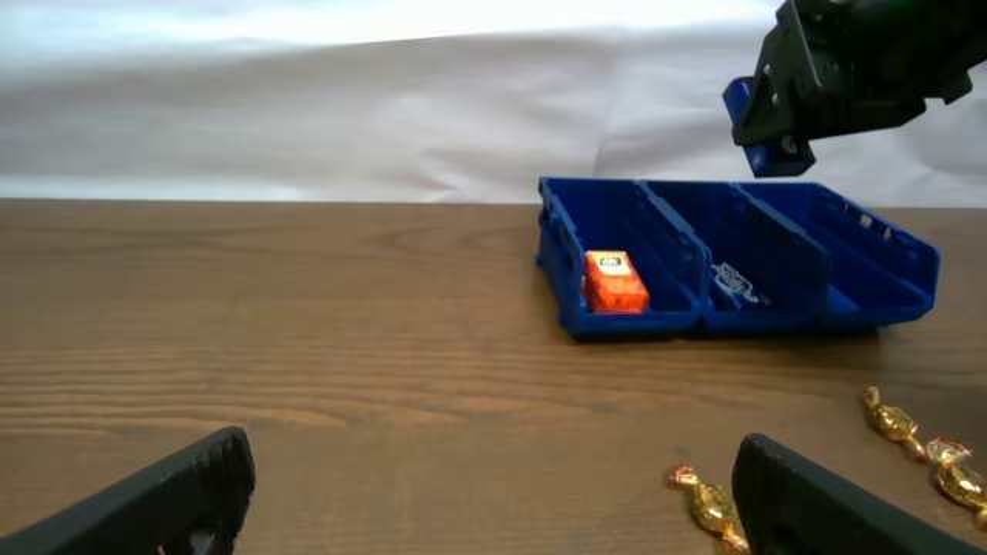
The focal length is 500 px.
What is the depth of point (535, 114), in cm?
57.2
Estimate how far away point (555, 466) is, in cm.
30.1
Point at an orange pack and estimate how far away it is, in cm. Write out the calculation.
Location: (613, 284)
Endpoints: (583, 282), (642, 282)
Apparent size = 642 - 583 = 59 px
Physical size ~ 4.6 cm
Depth = focal length * physical size / apparent size = 500 * 4.6 / 59 = 39.0 cm
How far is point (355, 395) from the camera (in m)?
0.34
